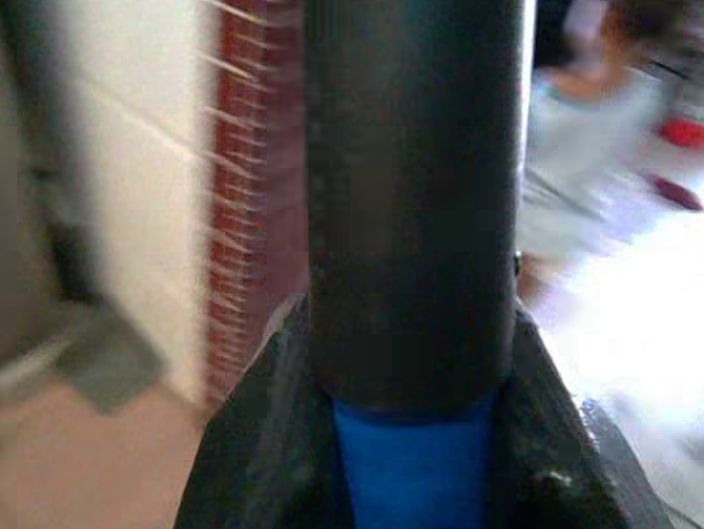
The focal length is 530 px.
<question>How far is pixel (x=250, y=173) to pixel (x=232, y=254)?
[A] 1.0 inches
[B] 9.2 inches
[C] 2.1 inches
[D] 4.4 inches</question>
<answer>D</answer>
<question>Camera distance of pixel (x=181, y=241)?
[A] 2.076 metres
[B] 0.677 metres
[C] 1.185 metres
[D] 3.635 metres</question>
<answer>B</answer>
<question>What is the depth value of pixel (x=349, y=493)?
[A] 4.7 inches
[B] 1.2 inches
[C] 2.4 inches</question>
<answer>C</answer>
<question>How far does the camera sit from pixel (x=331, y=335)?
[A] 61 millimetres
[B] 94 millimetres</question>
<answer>A</answer>
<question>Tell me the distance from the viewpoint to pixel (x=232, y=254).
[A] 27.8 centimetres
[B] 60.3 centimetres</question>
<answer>B</answer>
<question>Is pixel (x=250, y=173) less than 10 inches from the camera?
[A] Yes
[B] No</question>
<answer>B</answer>
